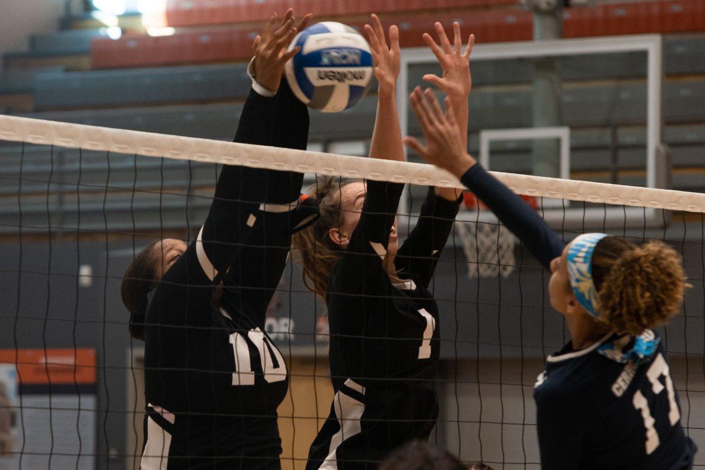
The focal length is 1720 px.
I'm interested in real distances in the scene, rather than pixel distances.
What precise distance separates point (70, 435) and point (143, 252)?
12.2 m

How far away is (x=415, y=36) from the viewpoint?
18406 millimetres

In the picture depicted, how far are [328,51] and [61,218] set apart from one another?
14.6 metres

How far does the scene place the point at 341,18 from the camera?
21.0 metres

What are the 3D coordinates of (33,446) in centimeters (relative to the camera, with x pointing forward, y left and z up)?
(1703, 315, -209)

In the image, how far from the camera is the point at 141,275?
519 centimetres

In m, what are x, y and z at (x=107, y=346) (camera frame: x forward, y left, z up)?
(16.70, 2.37, -1.08)

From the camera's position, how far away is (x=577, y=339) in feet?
12.6

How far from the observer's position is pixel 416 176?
5.23m

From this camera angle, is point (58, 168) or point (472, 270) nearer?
point (472, 270)

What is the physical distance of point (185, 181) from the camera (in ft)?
64.7

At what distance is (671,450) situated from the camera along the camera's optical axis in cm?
373

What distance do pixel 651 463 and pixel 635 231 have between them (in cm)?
1081

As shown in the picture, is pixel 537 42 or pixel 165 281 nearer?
pixel 165 281

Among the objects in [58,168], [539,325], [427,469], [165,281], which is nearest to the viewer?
[427,469]

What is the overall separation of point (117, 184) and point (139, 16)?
558cm

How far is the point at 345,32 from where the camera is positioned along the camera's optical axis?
15.3ft

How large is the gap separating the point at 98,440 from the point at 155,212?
5628 mm

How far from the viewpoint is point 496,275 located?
574 inches

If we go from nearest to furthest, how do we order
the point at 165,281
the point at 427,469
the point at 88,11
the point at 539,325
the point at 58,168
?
1. the point at 427,469
2. the point at 165,281
3. the point at 539,325
4. the point at 58,168
5. the point at 88,11

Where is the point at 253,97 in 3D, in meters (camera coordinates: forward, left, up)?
(4.35, 0.25, 0.35)

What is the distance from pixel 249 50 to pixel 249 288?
16737 mm

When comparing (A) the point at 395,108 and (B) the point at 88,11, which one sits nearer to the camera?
(A) the point at 395,108
